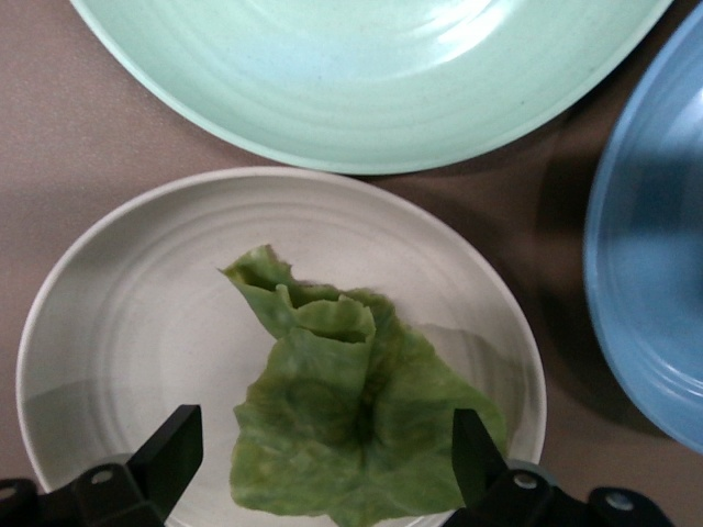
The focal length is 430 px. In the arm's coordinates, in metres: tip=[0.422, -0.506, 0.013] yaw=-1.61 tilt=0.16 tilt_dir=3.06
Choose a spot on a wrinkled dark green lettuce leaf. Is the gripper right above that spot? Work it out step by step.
Wrinkled dark green lettuce leaf: at (345, 416)
Going straight down, the gripper lands at: (328, 429)
Error right in the picture ≈ 0.007 m
Error up in the picture ≈ 0.007 m
Picture right, in the arm's axes = (cos(yaw), sin(yaw)) = (cos(-1.61), sin(-1.61)) = (-0.039, -0.999)
Picture up, in the arm's axes = (-sin(yaw), cos(yaw)) = (0.999, -0.039)
Move = error right × picture right + error up × picture up = 0.007 × (-0.039, -0.999) + 0.007 × (0.999, -0.039) = (0.007, -0.007) m
Target = tip + move = (0.422, -0.506) + (0.007, -0.007) = (0.429, -0.513) m
Length of the move = √(0.007² + (-0.007)²) = 0.010 m
Lined up (within 0.02 m)? 0.010 < 0.02, so yes
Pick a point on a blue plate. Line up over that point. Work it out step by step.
Blue plate: at (643, 255)
Going straight down, the gripper lands at: (328, 429)
Error right in the picture ≈ 0.123 m
Error up in the picture ≈ 0.063 m
Picture right, in the arm's axes = (cos(yaw), sin(yaw)) = (cos(-1.61), sin(-1.61)) = (-0.039, -0.999)
Picture up, in the arm's axes = (-sin(yaw), cos(yaw)) = (0.999, -0.039)
Move = error right × picture right + error up × picture up = 0.123 × (-0.039, -0.999) + 0.063 × (0.999, -0.039) = (0.058, -0.125) m
Target = tip + move = (0.422, -0.506) + (0.058, -0.125) = (0.480, -0.631) m
Length of the move = √(0.058² + (-0.125)²) = 0.138 m
Already lined up (within 0.02 m)? 0.138 ≥ 0.02, so no
